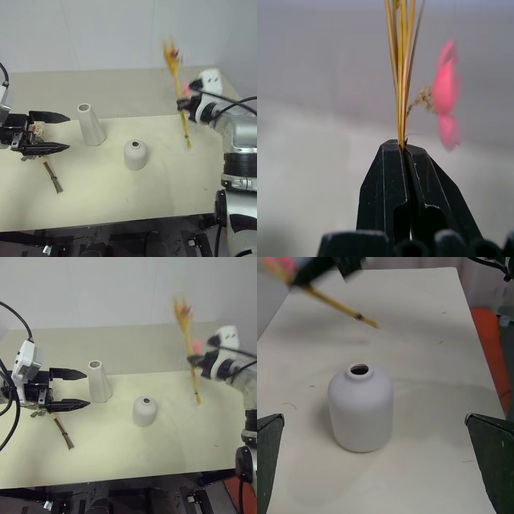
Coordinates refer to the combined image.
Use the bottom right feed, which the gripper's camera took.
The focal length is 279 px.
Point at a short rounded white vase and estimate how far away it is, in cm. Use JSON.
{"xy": [360, 408], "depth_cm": 25.6}
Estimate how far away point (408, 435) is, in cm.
31.4
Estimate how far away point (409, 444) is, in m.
0.306
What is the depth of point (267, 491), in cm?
8.5
